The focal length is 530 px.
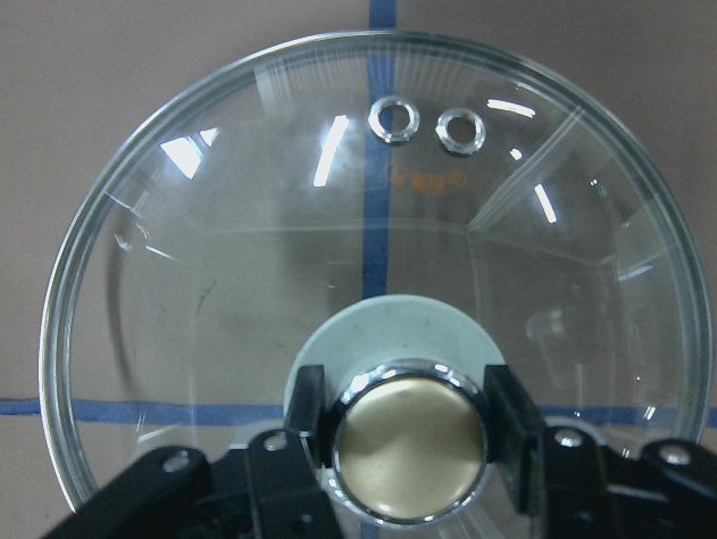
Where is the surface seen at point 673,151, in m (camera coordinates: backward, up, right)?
(-0.209, 0.047, 0.126)

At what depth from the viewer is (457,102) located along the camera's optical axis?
0.21 metres

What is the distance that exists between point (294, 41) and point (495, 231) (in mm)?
110

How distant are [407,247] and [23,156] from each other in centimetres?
15.6

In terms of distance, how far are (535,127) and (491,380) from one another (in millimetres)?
121

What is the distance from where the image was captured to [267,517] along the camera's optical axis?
0.264ft

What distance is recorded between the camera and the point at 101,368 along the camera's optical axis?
0.747 ft

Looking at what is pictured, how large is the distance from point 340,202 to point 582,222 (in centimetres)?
10.3

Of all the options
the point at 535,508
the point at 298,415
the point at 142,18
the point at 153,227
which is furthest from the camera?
the point at 153,227

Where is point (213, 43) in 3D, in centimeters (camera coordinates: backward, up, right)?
(-20.1, 8.5, -5.5)

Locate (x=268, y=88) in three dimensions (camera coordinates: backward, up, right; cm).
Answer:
(-21.1, 7.2, -3.5)

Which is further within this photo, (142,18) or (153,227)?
(153,227)

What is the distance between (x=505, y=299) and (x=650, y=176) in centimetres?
7.6

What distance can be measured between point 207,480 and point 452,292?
0.14 m

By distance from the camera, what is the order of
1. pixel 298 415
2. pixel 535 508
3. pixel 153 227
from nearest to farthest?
pixel 535 508, pixel 298 415, pixel 153 227

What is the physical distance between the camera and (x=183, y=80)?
0.20 metres

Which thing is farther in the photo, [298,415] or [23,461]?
[23,461]

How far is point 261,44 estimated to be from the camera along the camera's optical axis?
0.20 metres

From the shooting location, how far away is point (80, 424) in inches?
9.16

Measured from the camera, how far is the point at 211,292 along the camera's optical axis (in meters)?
0.22

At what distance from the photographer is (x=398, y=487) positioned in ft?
0.45

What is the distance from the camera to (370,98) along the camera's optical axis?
0.698 ft
